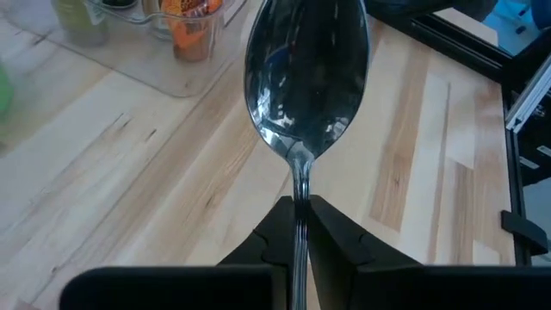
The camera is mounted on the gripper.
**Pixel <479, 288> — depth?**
3.6 cm

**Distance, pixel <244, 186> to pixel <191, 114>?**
9.7 cm

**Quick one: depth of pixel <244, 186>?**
27.1 cm

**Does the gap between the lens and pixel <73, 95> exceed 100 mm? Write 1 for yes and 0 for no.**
1

